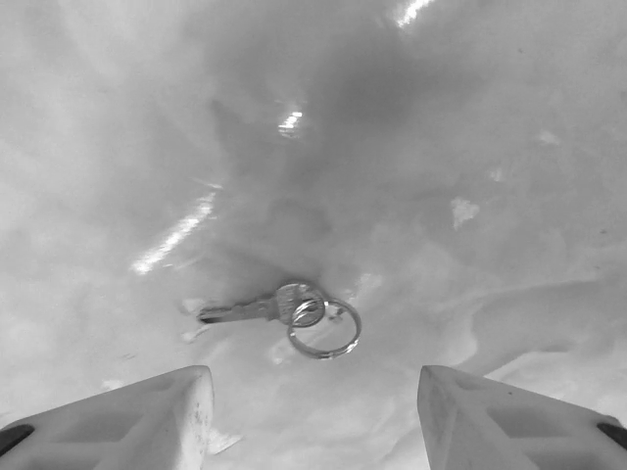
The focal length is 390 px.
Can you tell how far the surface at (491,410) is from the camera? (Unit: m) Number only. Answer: 0.070
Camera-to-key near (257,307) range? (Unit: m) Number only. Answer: 0.117
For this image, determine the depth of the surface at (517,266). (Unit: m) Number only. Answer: 0.108
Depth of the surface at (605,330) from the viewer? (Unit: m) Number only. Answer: 0.114
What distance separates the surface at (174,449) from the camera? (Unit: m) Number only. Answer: 0.069
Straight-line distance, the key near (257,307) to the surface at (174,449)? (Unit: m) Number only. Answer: 0.052
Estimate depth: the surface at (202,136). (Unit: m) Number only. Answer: 0.098
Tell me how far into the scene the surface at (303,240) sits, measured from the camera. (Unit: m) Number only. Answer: 0.108
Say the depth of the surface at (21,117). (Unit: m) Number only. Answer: 0.099
